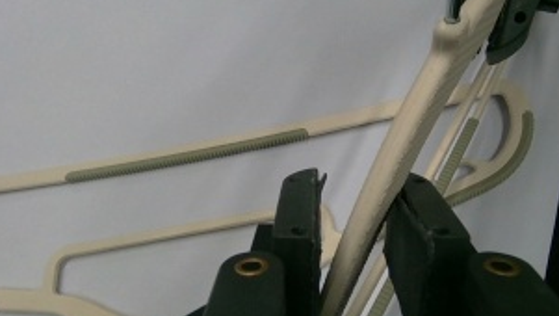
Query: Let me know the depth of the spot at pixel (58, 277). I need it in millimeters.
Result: around 221 millimetres
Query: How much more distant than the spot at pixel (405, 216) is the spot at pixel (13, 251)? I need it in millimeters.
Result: around 153 millimetres
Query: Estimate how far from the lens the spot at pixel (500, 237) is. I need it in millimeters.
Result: around 197 millimetres
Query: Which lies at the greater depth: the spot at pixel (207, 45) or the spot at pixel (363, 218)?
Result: the spot at pixel (207, 45)
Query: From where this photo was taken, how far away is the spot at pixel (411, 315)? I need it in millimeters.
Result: around 74 millimetres
